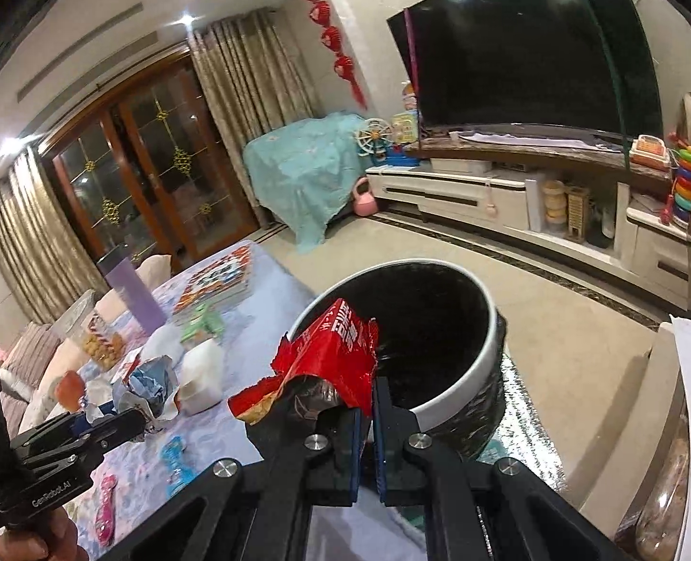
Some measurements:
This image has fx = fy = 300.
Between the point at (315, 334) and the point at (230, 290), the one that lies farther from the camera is the point at (230, 290).
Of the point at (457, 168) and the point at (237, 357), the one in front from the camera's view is the point at (237, 357).
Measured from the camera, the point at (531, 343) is 73 centimeters away.
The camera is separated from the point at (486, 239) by 126 centimeters.
